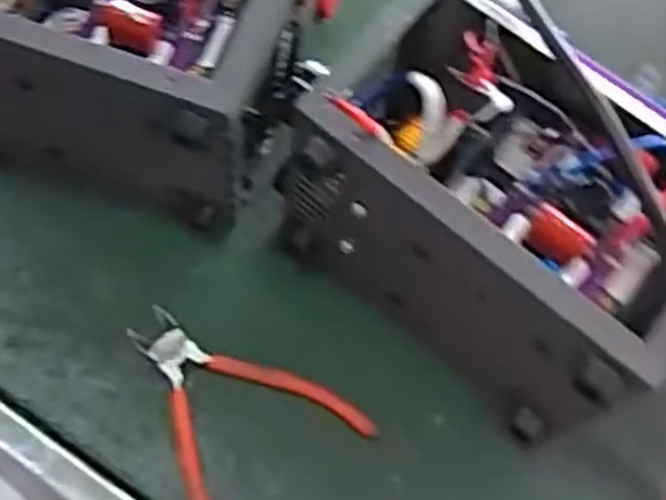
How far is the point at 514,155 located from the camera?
0.460 metres

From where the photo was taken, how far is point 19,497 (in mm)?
600

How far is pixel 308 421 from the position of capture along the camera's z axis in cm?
52.1

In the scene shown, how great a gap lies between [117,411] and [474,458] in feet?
0.678

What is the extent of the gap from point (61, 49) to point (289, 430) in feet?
0.827

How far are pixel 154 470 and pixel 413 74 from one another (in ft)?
0.865

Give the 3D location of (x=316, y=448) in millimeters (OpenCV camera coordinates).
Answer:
(-10, 115, 519)

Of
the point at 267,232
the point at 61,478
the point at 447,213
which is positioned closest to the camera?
the point at 447,213

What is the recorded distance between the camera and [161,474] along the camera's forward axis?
1.639 feet

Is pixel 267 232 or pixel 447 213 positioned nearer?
pixel 447 213

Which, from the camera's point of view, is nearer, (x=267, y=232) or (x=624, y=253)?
(x=624, y=253)

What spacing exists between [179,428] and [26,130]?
0.199 meters

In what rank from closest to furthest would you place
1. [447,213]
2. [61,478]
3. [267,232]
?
[447,213] < [61,478] < [267,232]

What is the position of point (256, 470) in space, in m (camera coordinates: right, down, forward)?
(-0.045, 0.127, 0.516)

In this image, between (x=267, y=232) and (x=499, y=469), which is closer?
(x=499, y=469)

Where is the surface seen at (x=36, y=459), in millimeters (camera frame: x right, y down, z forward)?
(-170, 120, 501)

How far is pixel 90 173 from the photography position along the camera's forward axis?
0.551 metres

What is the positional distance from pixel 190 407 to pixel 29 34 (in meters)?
0.229

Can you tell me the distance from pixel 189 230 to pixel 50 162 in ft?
0.332

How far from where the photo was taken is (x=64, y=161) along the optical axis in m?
0.549

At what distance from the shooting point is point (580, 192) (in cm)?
43.7

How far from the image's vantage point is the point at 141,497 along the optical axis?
1.630ft

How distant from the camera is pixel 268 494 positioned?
0.514m
